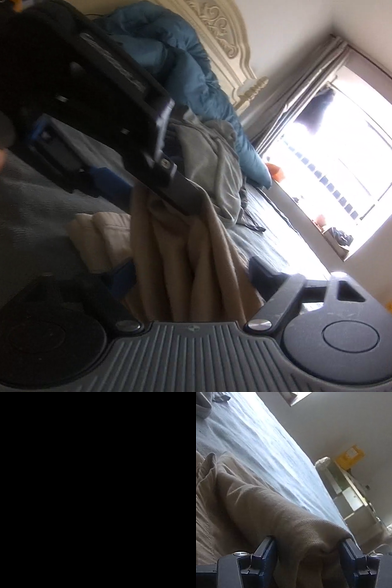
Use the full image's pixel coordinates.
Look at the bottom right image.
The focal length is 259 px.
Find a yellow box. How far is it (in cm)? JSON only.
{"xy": [352, 454], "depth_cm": 244.1}
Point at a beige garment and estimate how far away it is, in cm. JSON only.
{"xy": [246, 504], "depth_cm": 17.8}
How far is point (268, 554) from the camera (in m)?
0.118
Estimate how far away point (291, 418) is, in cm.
226.3
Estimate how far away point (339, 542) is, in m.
0.133
